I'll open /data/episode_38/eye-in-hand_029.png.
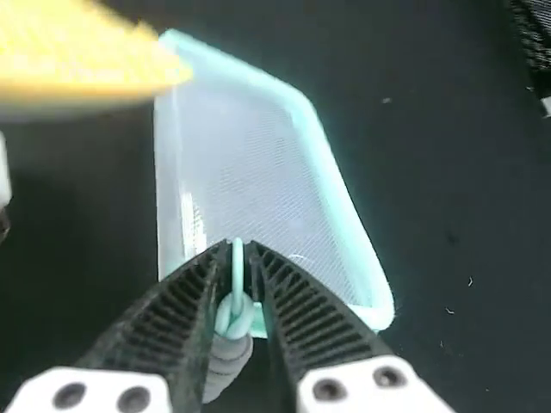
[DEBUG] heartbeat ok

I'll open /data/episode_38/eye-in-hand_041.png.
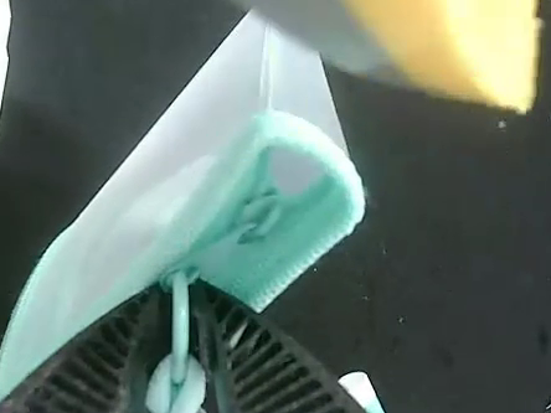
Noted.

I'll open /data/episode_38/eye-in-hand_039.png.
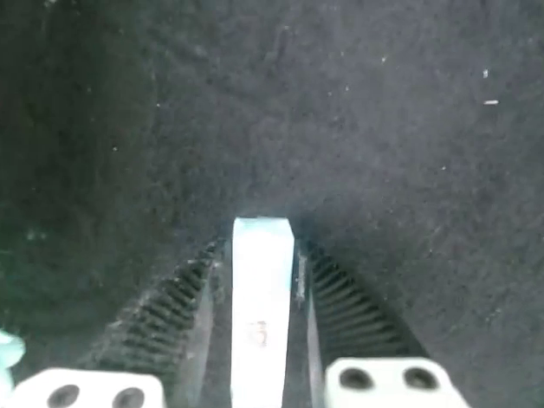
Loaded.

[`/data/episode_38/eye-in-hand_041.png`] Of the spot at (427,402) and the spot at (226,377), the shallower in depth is the spot at (226,377).
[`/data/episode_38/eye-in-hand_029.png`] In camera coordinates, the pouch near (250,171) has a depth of 10.1 inches.
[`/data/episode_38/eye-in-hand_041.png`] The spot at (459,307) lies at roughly 12.9 inches from the camera.
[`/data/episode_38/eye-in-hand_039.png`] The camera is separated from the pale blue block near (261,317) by 5.0 inches.
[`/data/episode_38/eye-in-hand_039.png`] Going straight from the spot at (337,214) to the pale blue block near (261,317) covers 1.6 inches.
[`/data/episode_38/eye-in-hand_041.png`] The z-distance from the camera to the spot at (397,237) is 12.4 inches.
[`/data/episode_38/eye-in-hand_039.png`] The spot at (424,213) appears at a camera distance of 4.8 inches.
